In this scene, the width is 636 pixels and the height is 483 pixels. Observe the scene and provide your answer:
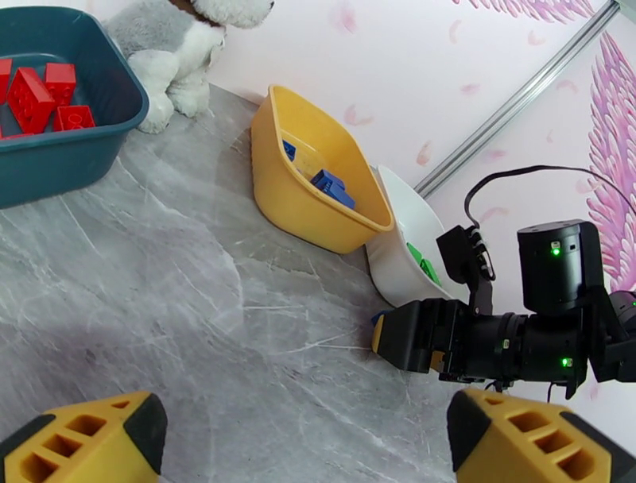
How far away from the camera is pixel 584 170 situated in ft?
1.674

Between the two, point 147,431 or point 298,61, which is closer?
point 147,431

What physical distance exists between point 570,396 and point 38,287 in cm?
38.1

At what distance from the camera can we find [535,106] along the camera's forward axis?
60.5 cm

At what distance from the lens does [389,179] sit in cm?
52.5

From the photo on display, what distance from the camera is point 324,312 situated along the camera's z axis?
304 millimetres

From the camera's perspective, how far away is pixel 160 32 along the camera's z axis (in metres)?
0.226

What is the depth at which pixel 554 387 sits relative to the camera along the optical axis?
0.480m

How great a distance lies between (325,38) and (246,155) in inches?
9.61

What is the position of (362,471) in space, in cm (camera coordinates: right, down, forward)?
(4.2, 17.2, 21.2)

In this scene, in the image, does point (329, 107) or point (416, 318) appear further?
point (329, 107)

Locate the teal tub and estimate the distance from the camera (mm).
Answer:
[71, 151], 152 mm

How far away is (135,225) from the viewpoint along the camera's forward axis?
0.219 meters

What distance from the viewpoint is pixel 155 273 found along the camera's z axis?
209 mm

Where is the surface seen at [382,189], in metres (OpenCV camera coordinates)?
(0.098, -0.079, 0.432)

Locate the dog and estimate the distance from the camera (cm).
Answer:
[170, 56], 24.6 cm

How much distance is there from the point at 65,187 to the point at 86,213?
0.025 m

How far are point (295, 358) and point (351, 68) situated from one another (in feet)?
1.535

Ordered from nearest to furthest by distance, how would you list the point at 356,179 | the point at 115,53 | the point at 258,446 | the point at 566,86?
the point at 258,446
the point at 115,53
the point at 356,179
the point at 566,86
